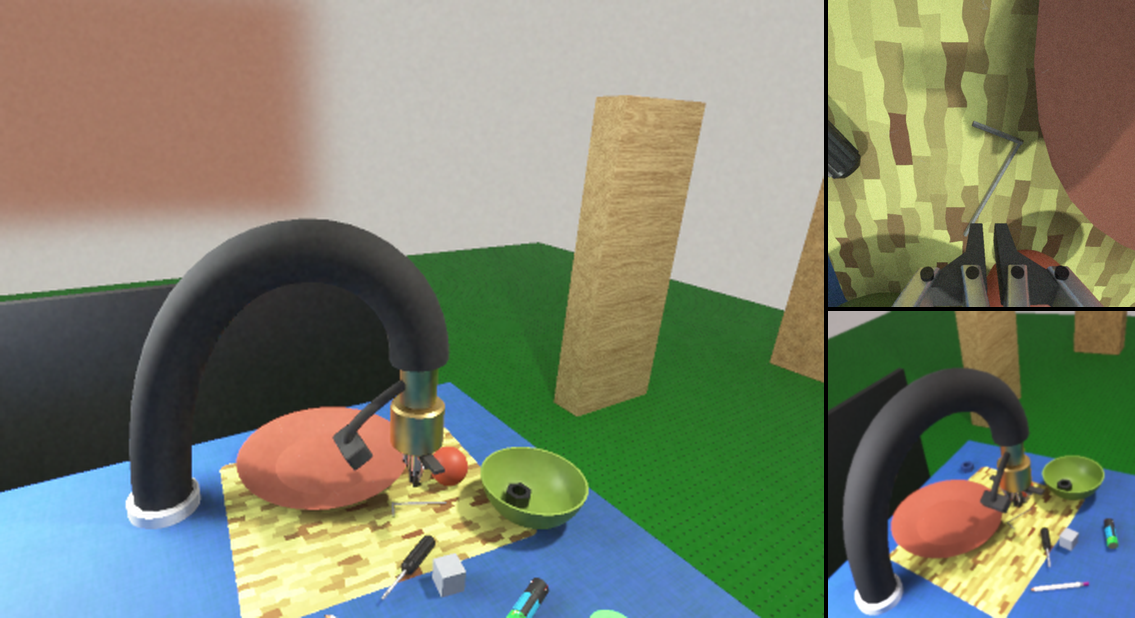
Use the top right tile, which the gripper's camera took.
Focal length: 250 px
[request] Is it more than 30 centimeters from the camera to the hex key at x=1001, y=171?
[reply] nope
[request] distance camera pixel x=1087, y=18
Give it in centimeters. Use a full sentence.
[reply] The range from the camera to pixel x=1087, y=18 is 8.9 centimeters.
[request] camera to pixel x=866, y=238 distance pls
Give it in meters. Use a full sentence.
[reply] Relative to the camera, pixel x=866, y=238 sits at a depth of 0.167 meters.
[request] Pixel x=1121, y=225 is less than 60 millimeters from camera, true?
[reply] nope
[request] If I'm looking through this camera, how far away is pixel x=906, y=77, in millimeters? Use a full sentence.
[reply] From the lens, pixel x=906, y=77 is about 114 millimeters away.
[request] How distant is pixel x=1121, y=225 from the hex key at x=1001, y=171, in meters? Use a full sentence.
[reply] distance from the hex key at x=1001, y=171 to pixel x=1121, y=225 is roughly 0.068 meters
